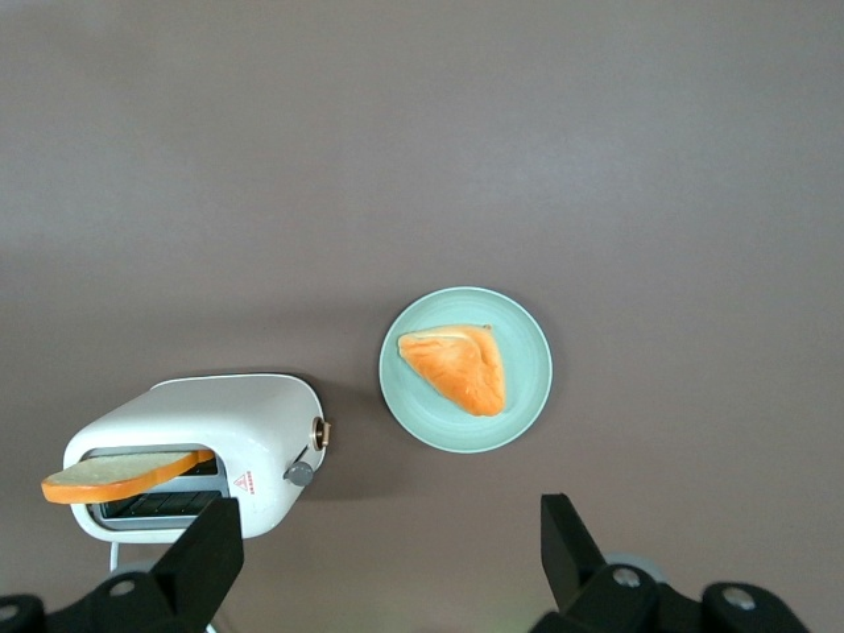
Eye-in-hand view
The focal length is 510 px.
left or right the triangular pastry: right
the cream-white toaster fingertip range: 389 millimetres
